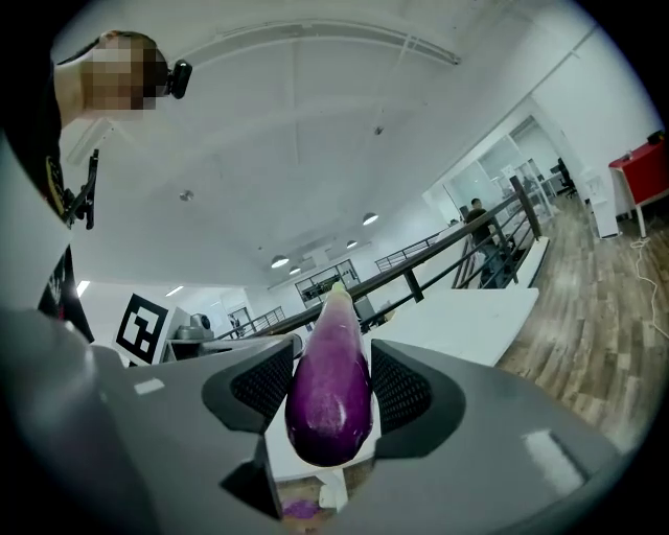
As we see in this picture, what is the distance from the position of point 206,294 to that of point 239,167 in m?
4.79

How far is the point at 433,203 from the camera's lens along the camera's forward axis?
3.94 meters

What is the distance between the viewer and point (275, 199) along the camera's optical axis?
10.806 ft

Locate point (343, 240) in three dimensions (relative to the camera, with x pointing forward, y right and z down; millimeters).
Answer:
(6393, 342, -997)

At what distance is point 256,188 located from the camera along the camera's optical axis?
108.82 inches

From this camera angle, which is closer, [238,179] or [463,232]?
[463,232]

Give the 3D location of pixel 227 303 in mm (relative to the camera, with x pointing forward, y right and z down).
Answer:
(5036, -3938, 1408)

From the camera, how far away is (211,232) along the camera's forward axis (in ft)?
10.21

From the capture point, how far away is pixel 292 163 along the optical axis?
2.65 m

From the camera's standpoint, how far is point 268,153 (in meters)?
2.21

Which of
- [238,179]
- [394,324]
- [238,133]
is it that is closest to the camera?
[394,324]

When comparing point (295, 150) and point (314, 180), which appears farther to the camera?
point (314, 180)

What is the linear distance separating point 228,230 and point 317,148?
2.74m

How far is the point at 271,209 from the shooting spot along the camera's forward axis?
11.536ft

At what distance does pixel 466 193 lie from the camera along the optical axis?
153.32 inches

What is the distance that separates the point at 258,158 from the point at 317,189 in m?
1.68

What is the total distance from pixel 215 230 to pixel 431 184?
5.35 meters

